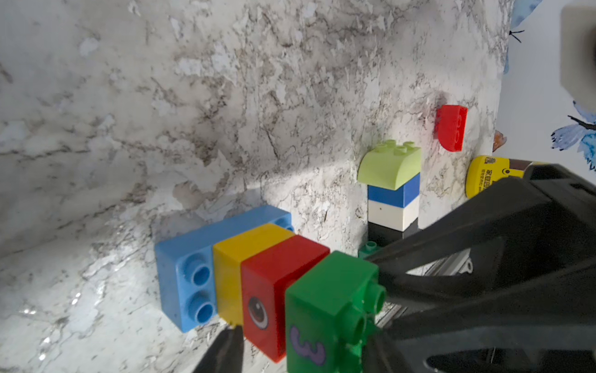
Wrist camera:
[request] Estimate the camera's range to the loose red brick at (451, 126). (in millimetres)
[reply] 336 mm
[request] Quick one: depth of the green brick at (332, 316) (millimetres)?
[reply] 92 mm
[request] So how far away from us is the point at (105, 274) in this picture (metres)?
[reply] 0.121 m
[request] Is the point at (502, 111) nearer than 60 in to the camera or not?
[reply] yes
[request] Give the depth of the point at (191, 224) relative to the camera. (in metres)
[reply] 0.144 m
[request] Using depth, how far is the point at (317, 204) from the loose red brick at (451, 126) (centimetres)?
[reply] 21.3 cm
